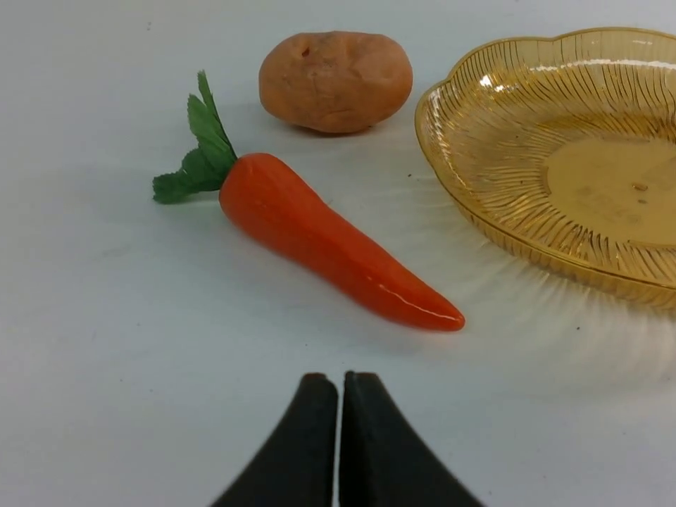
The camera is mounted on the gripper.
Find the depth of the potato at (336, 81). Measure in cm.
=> Roughly 36.5 cm.
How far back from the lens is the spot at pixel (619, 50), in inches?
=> Roughly 16.3 in.
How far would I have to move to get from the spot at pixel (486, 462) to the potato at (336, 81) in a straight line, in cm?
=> Roughly 22.5 cm.
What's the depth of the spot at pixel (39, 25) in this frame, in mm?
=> Roughly 529 mm.
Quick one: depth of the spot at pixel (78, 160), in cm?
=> Roughly 38.4 cm.
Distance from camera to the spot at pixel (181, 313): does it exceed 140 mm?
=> Yes.
